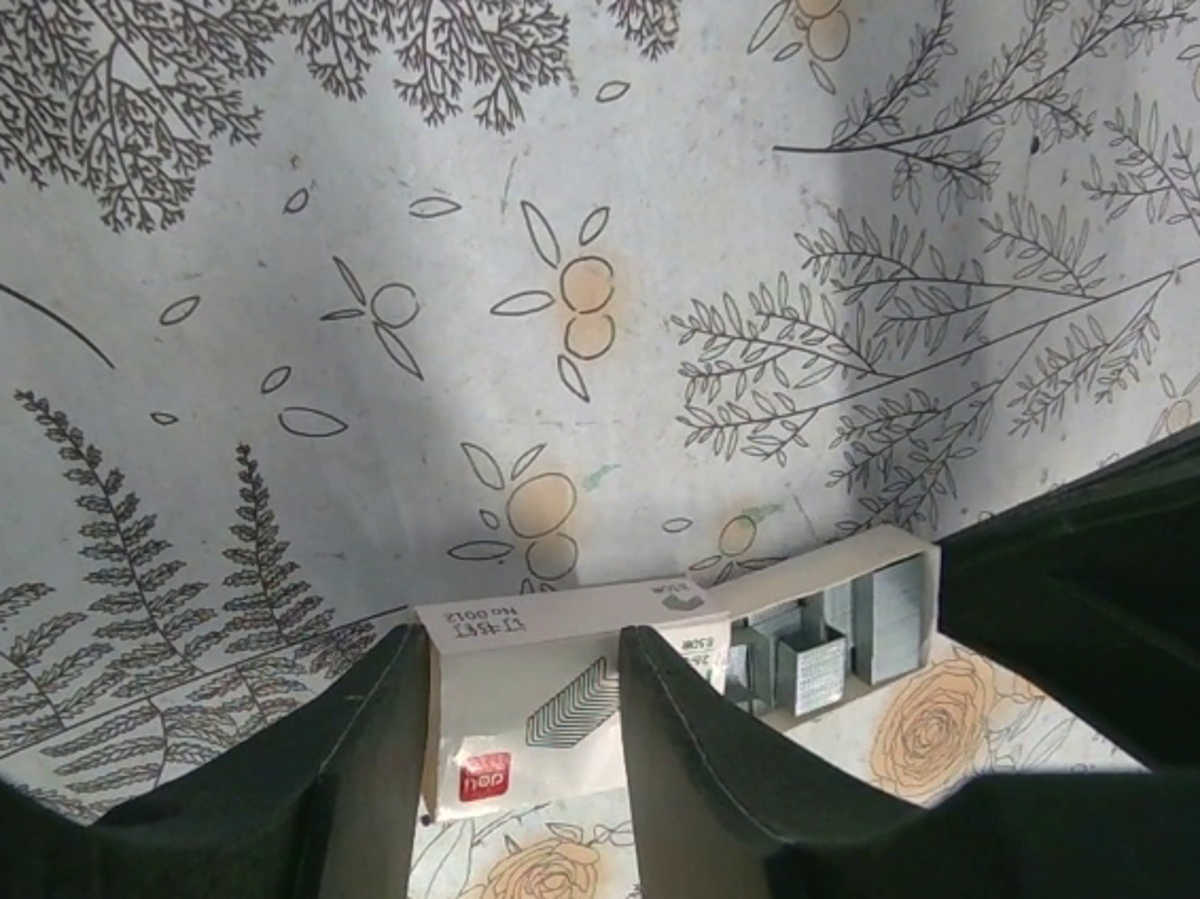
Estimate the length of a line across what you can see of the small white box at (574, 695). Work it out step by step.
Physical size ≈ 3.6 cm
Endpoints: (563, 592), (585, 794)
Size in the image = √((585 − 563)² + (794 − 592)²) = 203 px
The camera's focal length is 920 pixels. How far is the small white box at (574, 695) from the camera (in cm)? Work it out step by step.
Distance = focal length × physical size / size in the image = 920 × 3.6 / 203 = 16.3 cm
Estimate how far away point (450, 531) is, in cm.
14.9
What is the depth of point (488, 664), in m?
0.14
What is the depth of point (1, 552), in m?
0.12
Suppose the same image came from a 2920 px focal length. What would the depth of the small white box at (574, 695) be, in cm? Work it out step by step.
Distance = focal length × physical size / size in the image = 2920 × 3.6 / 203 = 51.8 cm
